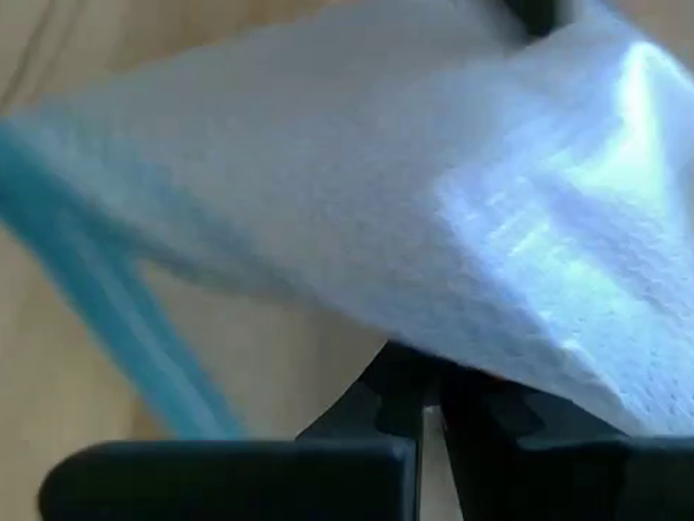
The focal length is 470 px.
how much deeper in the frame is the surface at (9,268) than the surface at (459,365)
No need to be exact.
=> About 84 millimetres.
Between the surface at (459,365) and the surface at (352,397), how far is it? No need to be exact.
=> About 22 millimetres.
Tell me which of the surface at (444,381) and the surface at (90,440) is more distant from the lens.
=> The surface at (90,440).
Please report the distance between the lens and the surface at (618,453). No need to be exact.
=> About 34 millimetres.
Please tell me the depth of the surface at (352,397) as seen from the camera. No need to be exact.
=> About 69 millimetres.
Range to the surface at (28,93)? No need to be exact.
=> About 181 millimetres.
Judging from the image, how far is the surface at (9,268) from the surface at (618,453)? No need to be exact.
=> About 185 millimetres.
